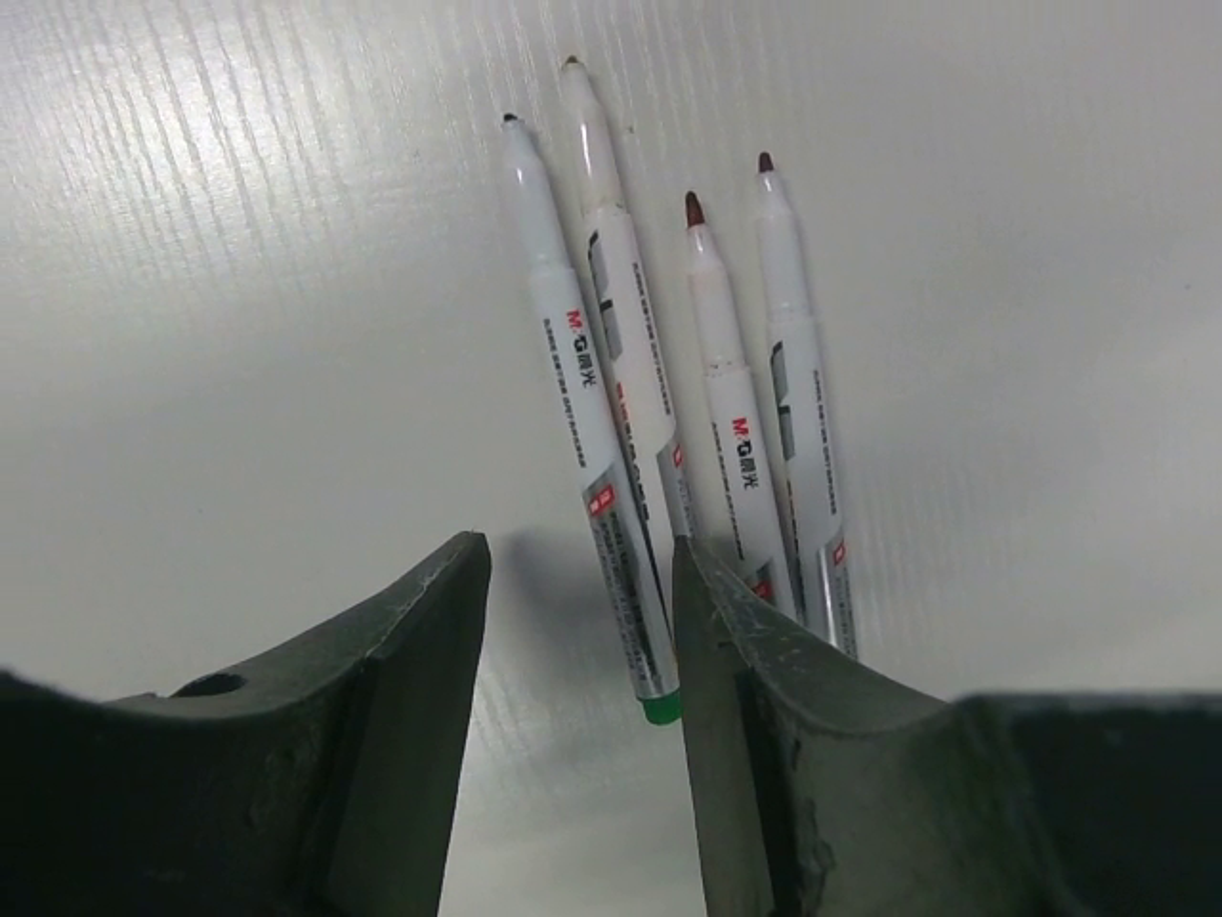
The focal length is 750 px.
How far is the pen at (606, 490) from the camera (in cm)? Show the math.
Physical size: about 13.0 cm
Endpoints: (505, 117), (669, 720)
Size in the image = sqrt((669 - 505)^2 + (720 - 117)^2) = 625 px
Depth = focal length * physical size / size in the image = 750 * 13.0 / 625 = 15.6 cm
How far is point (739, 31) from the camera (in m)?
0.145
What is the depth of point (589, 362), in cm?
15.2
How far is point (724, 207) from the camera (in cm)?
15.0
